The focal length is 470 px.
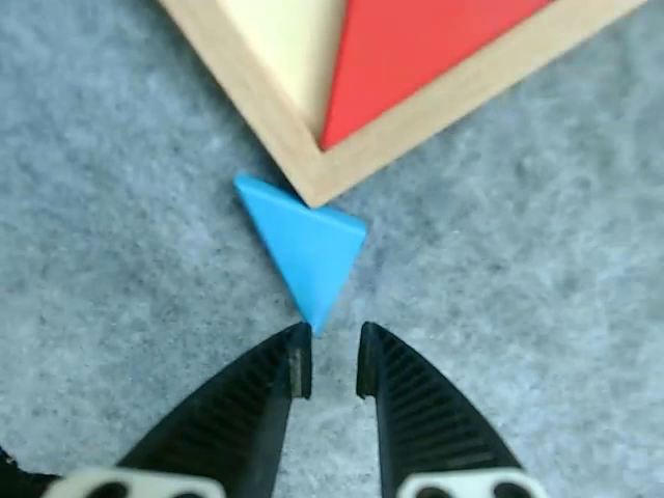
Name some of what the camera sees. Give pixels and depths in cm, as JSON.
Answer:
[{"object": "light blue triangle", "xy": [306, 242], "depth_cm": 11.6}]

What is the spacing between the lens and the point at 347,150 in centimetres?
10.6

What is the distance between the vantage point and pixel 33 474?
16.6 cm

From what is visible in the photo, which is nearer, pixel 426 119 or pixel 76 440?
pixel 426 119

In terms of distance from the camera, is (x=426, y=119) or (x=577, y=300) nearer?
(x=426, y=119)

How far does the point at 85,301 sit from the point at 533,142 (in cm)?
12.8

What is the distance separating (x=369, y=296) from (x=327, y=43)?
66 mm

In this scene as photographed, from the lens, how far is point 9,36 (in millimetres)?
105

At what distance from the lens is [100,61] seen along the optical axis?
107 mm

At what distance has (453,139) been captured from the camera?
0.370 feet

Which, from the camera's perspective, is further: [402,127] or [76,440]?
[76,440]

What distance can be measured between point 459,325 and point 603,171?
5.5cm

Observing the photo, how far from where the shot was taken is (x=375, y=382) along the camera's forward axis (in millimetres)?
109

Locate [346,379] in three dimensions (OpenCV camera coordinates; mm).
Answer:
(1, 40, 144)

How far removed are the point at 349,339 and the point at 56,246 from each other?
0.279 feet

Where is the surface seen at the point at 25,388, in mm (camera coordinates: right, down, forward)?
(-102, 45, 150)

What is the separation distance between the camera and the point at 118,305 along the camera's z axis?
13.5cm

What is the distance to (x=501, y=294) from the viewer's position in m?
0.13
